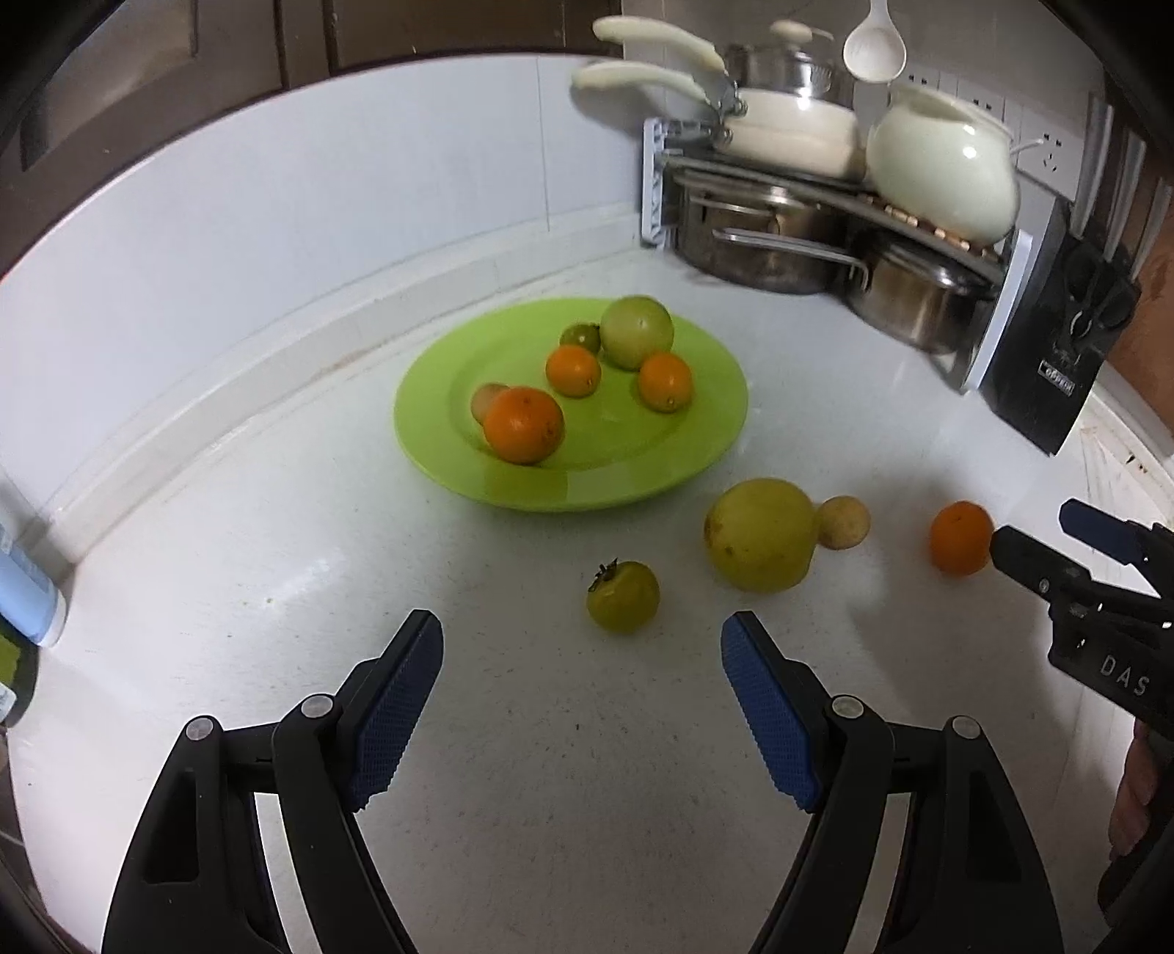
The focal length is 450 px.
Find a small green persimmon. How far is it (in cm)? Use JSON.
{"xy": [622, 596], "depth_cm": 17.0}
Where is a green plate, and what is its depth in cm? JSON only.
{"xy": [683, 455], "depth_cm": 23.0}
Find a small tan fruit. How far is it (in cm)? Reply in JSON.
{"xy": [844, 523], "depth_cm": 19.1}
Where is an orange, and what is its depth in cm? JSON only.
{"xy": [960, 538], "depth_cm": 16.9}
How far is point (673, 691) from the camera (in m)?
0.165
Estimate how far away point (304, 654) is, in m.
0.176
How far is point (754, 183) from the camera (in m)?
0.327
